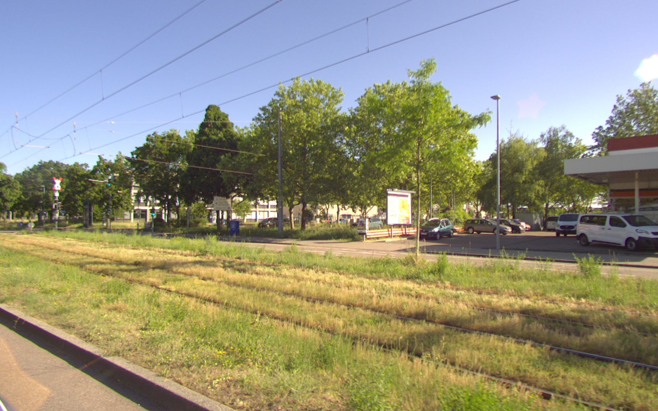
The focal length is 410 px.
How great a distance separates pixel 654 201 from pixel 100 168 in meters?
72.8

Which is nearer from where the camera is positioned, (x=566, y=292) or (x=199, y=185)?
(x=566, y=292)

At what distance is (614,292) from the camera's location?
8295mm

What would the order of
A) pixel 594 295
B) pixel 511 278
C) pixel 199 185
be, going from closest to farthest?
pixel 594 295, pixel 511 278, pixel 199 185

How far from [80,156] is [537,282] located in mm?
26963

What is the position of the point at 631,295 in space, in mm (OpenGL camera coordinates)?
(6104, -1773, -8226)

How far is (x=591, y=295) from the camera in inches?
320

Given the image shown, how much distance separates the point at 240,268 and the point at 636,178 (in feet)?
79.6

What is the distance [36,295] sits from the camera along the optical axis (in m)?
7.90

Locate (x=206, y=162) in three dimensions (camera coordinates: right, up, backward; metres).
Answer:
(-14.50, 4.91, -48.09)

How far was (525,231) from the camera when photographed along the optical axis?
137ft

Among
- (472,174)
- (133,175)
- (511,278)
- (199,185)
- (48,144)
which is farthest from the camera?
(133,175)

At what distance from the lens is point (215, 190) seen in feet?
138

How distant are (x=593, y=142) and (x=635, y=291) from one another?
191 ft

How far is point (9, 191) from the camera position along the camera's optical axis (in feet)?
197

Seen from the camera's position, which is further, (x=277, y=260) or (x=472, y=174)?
(x=472, y=174)

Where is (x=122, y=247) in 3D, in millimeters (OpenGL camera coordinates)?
(-12302, -2452, -24168)

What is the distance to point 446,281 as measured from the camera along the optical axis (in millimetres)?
10172

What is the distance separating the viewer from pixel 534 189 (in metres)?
49.0

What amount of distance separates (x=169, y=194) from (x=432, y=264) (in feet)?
150

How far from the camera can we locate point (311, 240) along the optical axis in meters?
33.9

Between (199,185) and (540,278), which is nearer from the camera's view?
(540,278)

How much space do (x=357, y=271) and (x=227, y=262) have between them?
605 centimetres
